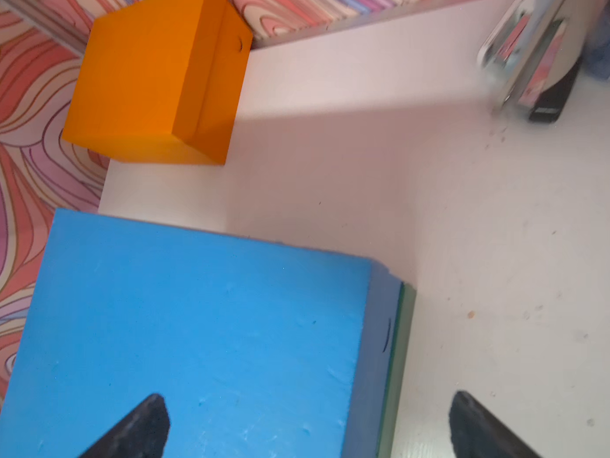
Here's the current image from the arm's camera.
Input: The point at 353,69 or the point at 559,85: which one is farther away from the camera?
Output: the point at 353,69
Input: How far is the point at 445,156 from where the picture was taken?
Output: 37.3 cm
Input: Find the distance between the point at 89,269 and the camera.
Output: 25.8 cm
Input: How far back from the lens is the point at 146,318?
Output: 21.3 cm
Input: Tell me the distance from the viewpoint to the point at 432,108.
Output: 39.5 cm
Input: Depth estimate for the point at 423,307, please.
Output: 34.6 cm
Input: Please give distance of the point at 423,307 from the point at 559,85.
Output: 26.6 cm
